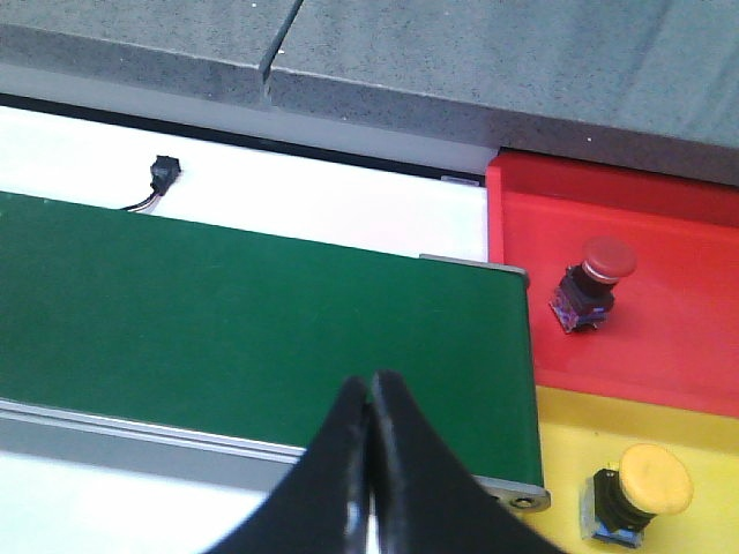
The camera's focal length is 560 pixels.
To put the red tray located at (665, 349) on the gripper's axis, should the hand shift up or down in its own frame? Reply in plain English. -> In the end effector's frame, pointing straight at the red tray located at (665, 349) requires the gripper to move down.
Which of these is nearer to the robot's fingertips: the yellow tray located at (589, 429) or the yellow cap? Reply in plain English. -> The yellow cap is nearer.
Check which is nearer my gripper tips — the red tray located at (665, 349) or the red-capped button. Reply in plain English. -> It would be the red-capped button.
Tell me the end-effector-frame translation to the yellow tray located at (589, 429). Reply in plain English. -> Move 14.8 cm right, 16.8 cm down and 21.9 cm forward.
